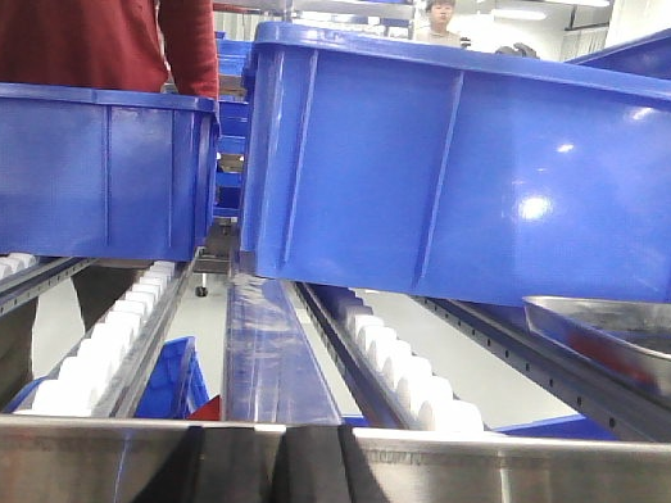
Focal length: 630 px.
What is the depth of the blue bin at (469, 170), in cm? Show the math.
Physical span ~ 17.7 cm
Opposite edges: (455, 297), (482, 54)
Apparent span = sqrt((482 - 455)**2 + (297 - 54)**2) = 244 px
Distance from the camera = focal length * physical span / apparent span = 630 * 17.7 / 244 = 45.7 cm
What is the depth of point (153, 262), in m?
0.731
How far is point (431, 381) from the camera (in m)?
0.337
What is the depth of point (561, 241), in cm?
48.7
